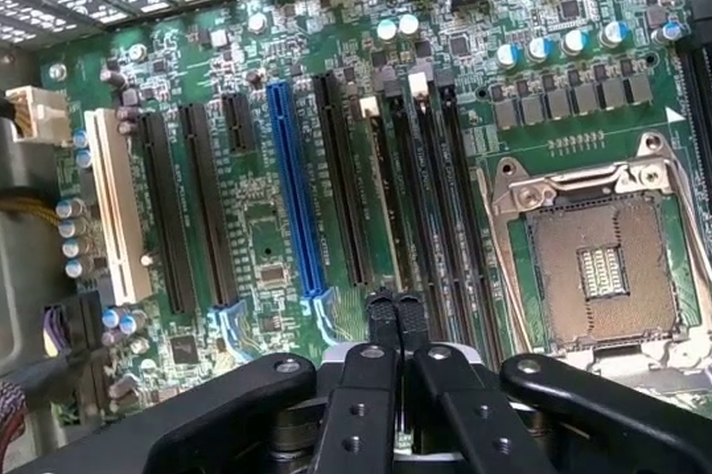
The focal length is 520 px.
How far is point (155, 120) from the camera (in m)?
0.228
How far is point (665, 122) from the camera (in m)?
0.202
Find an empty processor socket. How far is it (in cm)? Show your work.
Location: (600, 264)
Opposite edges: (589, 204), (617, 344)
Apparent span = sqrt((617 - 589)^2 + (344 - 204)^2) = 143 px
True span: about 5.6 cm
Depth = focal length * true span / apparent span = 520 * 5.6 / 143 = 20.4 cm
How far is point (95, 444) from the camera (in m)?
0.076
